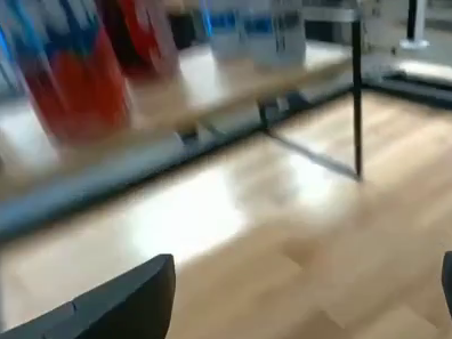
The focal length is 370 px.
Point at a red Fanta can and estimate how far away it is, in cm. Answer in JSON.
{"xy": [51, 29], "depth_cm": 22.3}
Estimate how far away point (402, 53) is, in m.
3.70
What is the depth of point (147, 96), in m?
0.34
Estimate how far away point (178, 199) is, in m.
0.47
